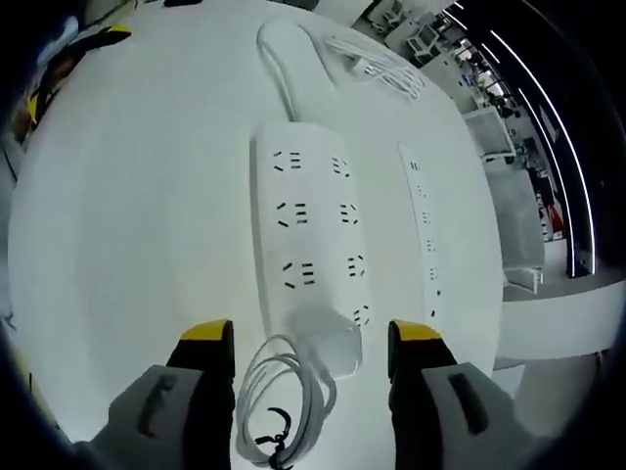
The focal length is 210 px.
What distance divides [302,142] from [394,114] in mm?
242

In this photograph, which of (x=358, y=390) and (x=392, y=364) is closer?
(x=392, y=364)

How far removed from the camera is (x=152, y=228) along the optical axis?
127 millimetres

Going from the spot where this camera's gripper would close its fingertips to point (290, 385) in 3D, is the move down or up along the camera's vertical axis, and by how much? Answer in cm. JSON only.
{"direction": "down", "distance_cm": 8.3}

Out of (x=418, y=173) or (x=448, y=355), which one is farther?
(x=418, y=173)

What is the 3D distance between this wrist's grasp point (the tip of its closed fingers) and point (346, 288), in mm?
37

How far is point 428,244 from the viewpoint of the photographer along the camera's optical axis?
0.27 metres

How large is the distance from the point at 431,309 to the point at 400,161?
225 mm

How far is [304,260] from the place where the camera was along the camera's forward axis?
5.89 inches

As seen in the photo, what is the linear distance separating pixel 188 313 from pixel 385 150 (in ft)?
0.98

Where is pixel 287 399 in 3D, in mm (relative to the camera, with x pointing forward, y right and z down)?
(147, -23, 156)

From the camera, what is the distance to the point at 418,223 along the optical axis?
264 mm

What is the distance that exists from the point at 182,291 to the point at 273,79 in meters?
0.25

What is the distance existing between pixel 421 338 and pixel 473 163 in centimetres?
69.3

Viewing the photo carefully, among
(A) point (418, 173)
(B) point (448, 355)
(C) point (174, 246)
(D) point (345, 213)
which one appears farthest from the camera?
(A) point (418, 173)

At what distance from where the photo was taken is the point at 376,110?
274mm

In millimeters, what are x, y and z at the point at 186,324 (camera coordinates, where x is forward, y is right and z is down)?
(127, -97, 70)

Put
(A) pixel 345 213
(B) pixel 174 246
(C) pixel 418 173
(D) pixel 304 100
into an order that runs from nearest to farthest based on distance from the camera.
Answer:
(B) pixel 174 246, (A) pixel 345 213, (D) pixel 304 100, (C) pixel 418 173

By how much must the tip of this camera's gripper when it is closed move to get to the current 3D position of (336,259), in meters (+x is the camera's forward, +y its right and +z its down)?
(0.032, 0.008, -0.035)

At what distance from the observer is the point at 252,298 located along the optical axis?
15.5cm

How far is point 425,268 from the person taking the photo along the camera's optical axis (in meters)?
0.26

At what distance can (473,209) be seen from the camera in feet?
1.32

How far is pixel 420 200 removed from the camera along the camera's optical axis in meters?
0.28

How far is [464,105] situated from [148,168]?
8.519 ft

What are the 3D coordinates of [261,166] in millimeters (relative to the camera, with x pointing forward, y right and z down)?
(161, -41, -55)

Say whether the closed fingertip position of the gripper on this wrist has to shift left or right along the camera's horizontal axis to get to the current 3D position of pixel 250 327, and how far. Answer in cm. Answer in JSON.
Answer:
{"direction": "left", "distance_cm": 6.0}

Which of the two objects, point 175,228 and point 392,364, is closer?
point 392,364
